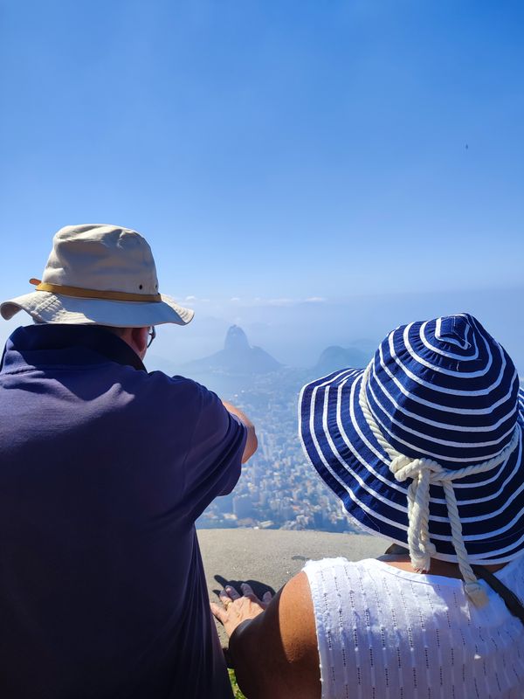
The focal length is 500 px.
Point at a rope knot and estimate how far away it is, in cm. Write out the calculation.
Position in the image: (416, 468)
Endpoints: (389, 466), (444, 472)
Size in the image = sqrt((444 - 389)^2 + (472 - 466)^2) = 55 px
Physical size ≈ 8.0 cm
Distance from the camera = focal length * physical size / size in the image = 500 * 8.0 / 55 = 72.7 cm
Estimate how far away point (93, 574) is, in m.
0.770
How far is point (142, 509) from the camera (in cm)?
78.8
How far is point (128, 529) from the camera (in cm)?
78.1
